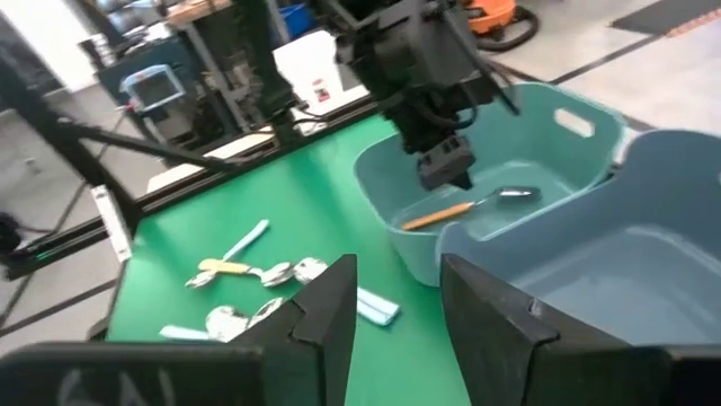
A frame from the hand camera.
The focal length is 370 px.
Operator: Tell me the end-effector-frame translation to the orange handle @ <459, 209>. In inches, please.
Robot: 5 inches right, 5 inches down, 15 inches forward
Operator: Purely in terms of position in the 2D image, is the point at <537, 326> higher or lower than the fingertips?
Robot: lower
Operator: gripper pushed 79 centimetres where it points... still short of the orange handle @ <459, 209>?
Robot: no
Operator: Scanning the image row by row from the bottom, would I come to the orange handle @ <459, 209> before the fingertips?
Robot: no
